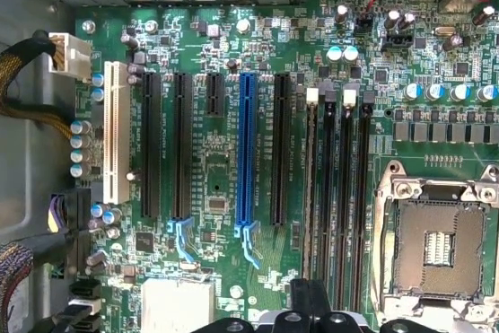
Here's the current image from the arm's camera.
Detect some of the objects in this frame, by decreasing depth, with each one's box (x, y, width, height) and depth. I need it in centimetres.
- black ram slot: [141, 73, 21, 145]; 21.7 cm
- cylindrical capacitor: [120, 33, 19, 16]; 21.6 cm
- black pcie slot: [349, 104, 23, 208]; 21.3 cm
- black pcie slot: [172, 74, 21, 145]; 21.2 cm
- blue pcie slot: [234, 73, 25, 195]; 21.1 cm
- white pci slot: [102, 61, 28, 144]; 21.0 cm
- black pcie slot: [270, 74, 22, 151]; 20.7 cm
- cylindrical capacitor: [327, 46, 16, 17]; 20.3 cm
- cylindrical capacitor: [343, 46, 16, 18]; 20.2 cm
- cylindrical capacitor: [403, 83, 19, 18]; 20.0 cm
- cylindrical capacitor: [425, 83, 19, 18]; 19.9 cm
- cylindrical capacitor: [335, 4, 14, 19]; 19.8 cm
- cylindrical capacitor: [450, 84, 21, 17]; 19.8 cm
- cylindrical capacitor: [384, 10, 16, 20]; 19.6 cm
- cylindrical capacitor: [477, 85, 22, 17]; 19.6 cm
- cylindrical capacitor: [397, 13, 19, 18]; 19.5 cm
- cylindrical capacitor: [442, 34, 21, 18]; 19.3 cm
- cylindrical capacitor: [472, 5, 23, 21]; 19.0 cm

